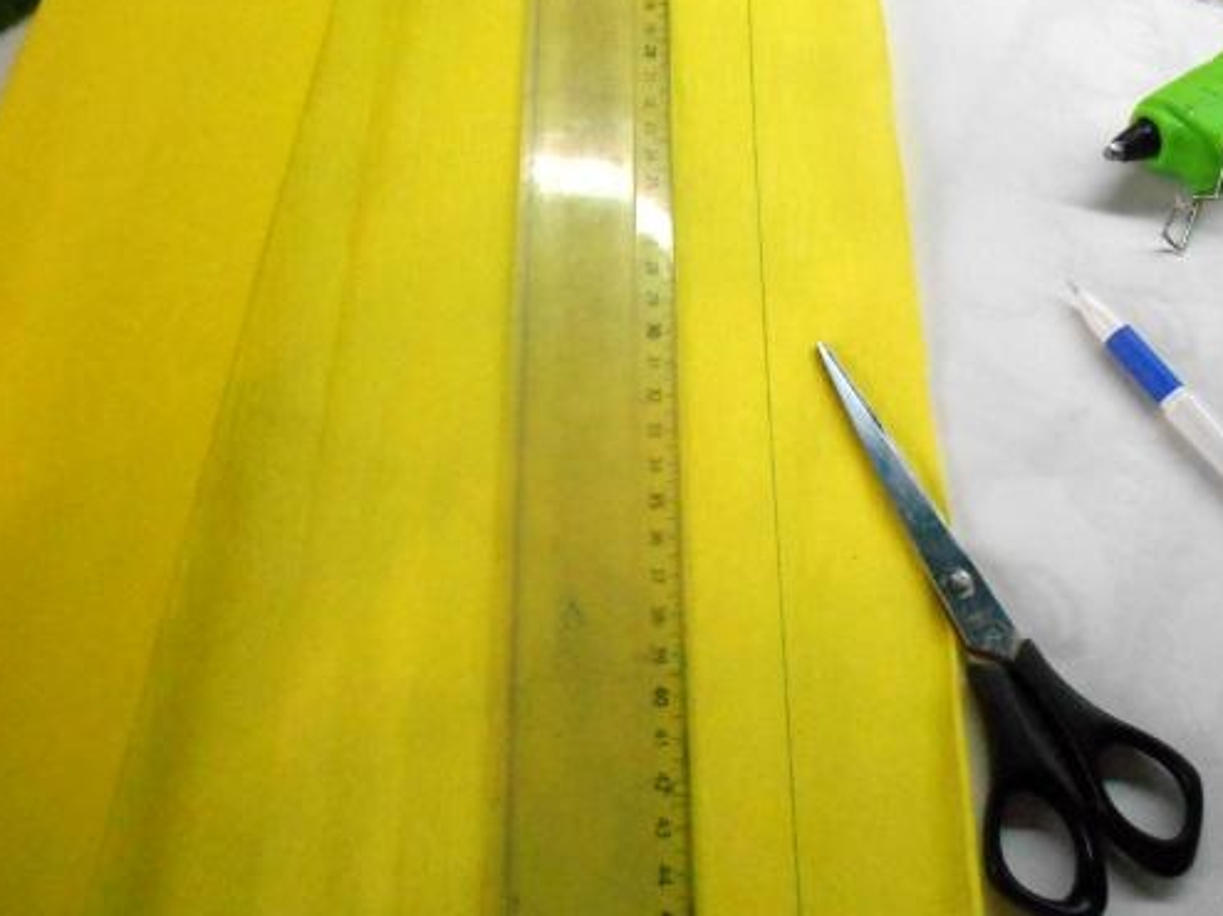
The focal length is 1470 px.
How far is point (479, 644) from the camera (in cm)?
35.2
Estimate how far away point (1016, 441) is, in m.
0.396
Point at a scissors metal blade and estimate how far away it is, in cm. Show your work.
Position in the image: (927, 531)
Edges: (818, 345), (1003, 659)
Size in pixels = sqrt((1003 - 818)**2 + (659 - 345)**2) = 364 px
True size ~ 9.0 cm
Depth = focal length * true size / size in pixels = 1470 * 9.0 / 364 = 36.3 cm
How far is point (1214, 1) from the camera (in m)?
0.487
